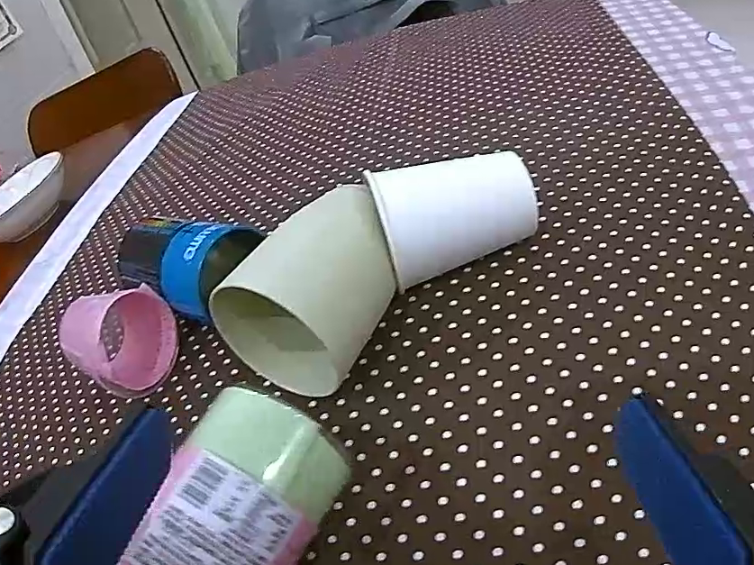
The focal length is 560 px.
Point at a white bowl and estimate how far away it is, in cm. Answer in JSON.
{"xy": [17, 208], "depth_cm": 58.9}
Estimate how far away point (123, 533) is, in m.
0.085
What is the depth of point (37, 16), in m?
1.301
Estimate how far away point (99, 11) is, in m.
2.123
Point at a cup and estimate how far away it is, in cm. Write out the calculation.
Pixel: (452, 213)
Endpoints: (442, 161), (473, 259)
Apparent size = √((473 − 442)² + (259 − 161)²) = 103 px
Physical size ≈ 5.7 cm
Distance from the camera = focal length × physical size ÷ apparent size = 560 × 5.7 ÷ 103 = 31.0 cm
